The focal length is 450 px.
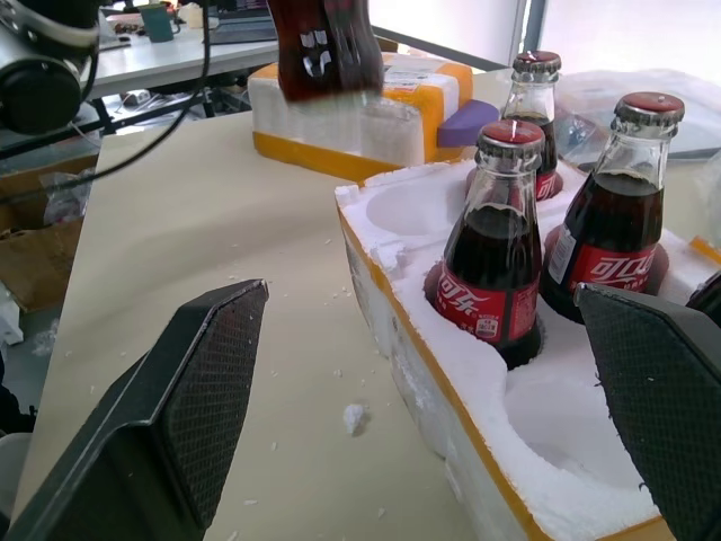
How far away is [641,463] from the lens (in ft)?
0.248

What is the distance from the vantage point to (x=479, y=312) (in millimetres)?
218

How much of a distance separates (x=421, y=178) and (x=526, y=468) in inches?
8.87

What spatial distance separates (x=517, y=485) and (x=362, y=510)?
0.120m

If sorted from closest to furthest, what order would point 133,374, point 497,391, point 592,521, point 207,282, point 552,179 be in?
point 133,374
point 592,521
point 497,391
point 552,179
point 207,282

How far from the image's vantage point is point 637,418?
0.254ft

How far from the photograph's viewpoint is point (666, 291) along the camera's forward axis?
0.230 m

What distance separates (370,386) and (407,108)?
298mm

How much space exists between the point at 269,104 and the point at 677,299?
1.575ft

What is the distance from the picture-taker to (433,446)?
264mm

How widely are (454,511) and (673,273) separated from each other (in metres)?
0.172

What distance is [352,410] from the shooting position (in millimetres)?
298

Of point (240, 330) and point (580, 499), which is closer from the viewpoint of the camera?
point (240, 330)

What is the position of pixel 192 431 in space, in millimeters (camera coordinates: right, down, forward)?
(-24, 23, 63)

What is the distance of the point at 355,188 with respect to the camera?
318mm

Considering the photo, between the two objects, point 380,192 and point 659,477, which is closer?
point 659,477

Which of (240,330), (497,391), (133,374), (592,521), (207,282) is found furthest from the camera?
(207,282)

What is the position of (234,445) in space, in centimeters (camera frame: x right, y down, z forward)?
(-2.2, 3.1, 7.9)

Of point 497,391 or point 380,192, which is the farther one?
point 380,192

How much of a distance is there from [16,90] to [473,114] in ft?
1.458

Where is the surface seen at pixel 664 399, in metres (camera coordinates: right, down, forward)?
(0.049, 0.021, 0.070)

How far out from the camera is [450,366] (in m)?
0.198

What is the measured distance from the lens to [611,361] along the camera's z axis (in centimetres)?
8.7
